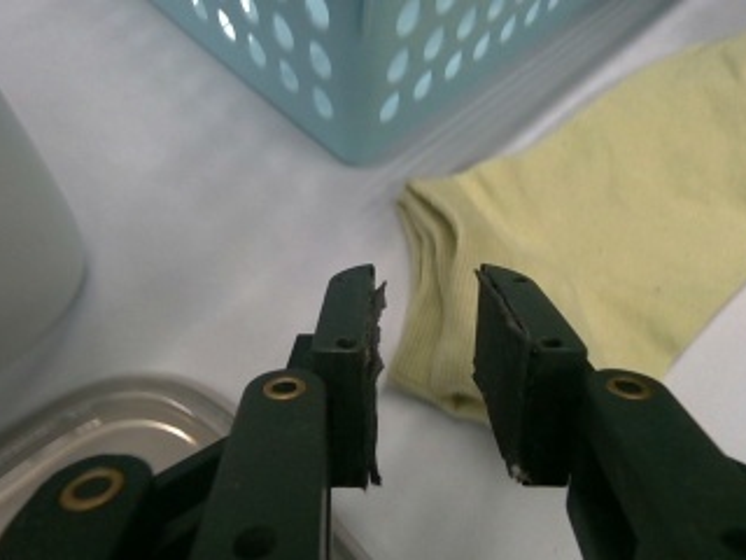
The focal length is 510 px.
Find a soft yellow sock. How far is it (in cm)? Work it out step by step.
Location: (644, 208)
Opposite edges: (563, 129), (673, 358)
Size in pixels = √((673 − 563)² + (358 − 129)²) = 254 px
Actual size ≈ 8.6 cm
Depth = focal length × actual size ÷ size in pixels = 510 × 8.6 ÷ 254 = 17.3 cm
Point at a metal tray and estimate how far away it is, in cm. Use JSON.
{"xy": [155, 418], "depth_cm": 12.2}
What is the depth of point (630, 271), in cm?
15.5
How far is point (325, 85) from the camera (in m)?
0.143
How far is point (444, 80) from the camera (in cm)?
16.7
